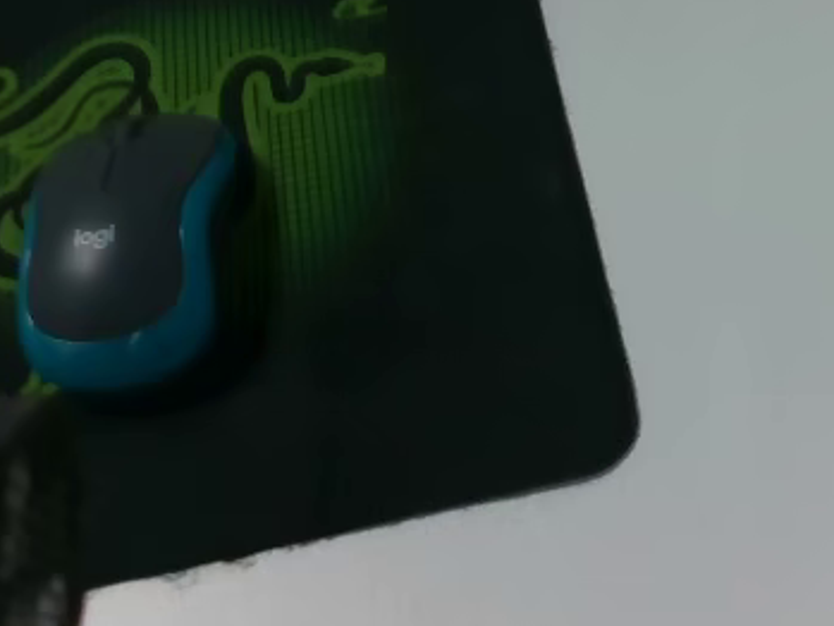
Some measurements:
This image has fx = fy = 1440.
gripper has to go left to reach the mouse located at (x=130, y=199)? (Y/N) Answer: Y.
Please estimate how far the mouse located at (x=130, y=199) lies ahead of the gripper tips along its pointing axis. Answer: 0.267 meters.
